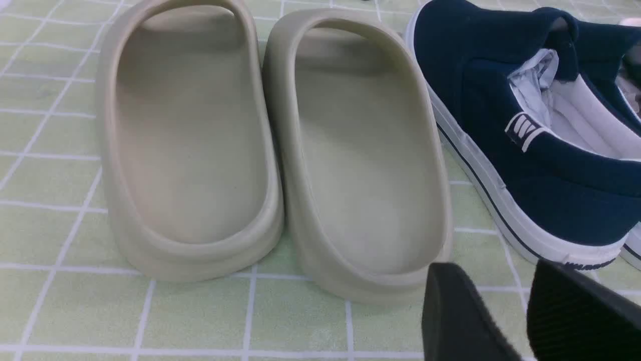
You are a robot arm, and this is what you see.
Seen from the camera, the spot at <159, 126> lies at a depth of 0.27 m.
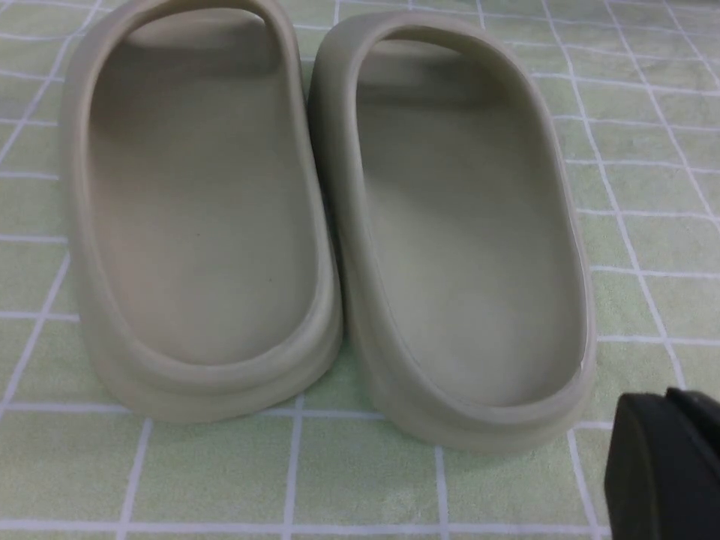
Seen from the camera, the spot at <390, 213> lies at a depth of 0.27 m.
